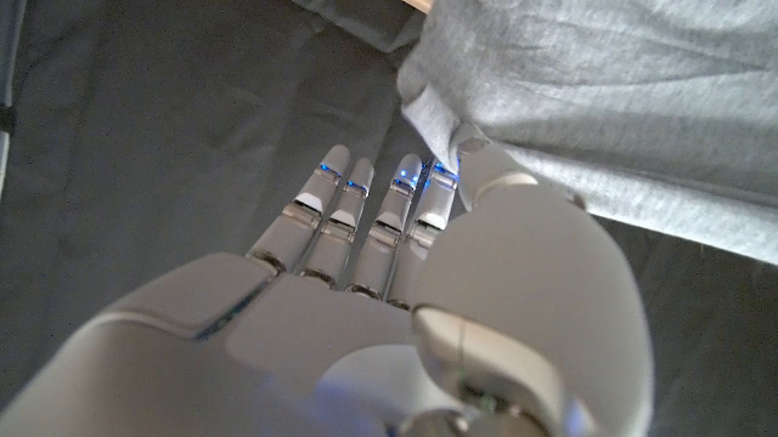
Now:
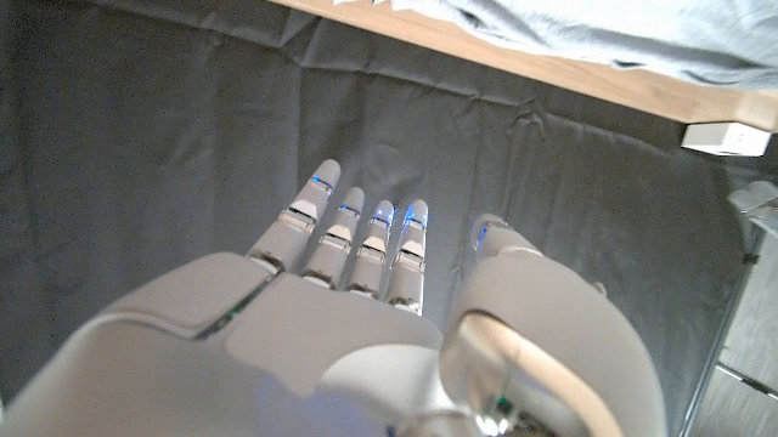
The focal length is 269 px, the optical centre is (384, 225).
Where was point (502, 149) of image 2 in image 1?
[639, 260]
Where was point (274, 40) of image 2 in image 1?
[383, 43]
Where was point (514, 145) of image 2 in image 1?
[659, 259]
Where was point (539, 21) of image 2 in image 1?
out of view
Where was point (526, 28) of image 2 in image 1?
out of view
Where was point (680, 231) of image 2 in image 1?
out of view
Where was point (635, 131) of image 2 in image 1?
out of view
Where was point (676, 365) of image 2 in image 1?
out of view
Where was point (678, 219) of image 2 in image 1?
out of view
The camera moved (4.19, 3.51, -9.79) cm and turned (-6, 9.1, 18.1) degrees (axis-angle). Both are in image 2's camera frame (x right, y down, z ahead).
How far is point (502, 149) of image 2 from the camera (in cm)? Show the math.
Match in image 1: (639, 260)
Lens distortion: small
Without the rotation = (639, 260) rotated by (6, -9.1, -18.1) degrees = (564, 164)
Parallax in x = 564 - 502 = 62 px
Pixels from centre = 564 - 384 = 180 px
Depth = (focal length * move right - pixels from centre * move ahead) / parallax = (269 * 4.19 - 180 * (-9.79)) / 62 = (1127.11 - (-1762.2)) / 62 = 2889.31 / 62 = 46.6 cm
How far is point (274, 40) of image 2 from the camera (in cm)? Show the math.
Match in image 1: (383, 43)
Lens distortion: small, but non-square pixels can throw off triangulation
Depth ~ 35.0 cm
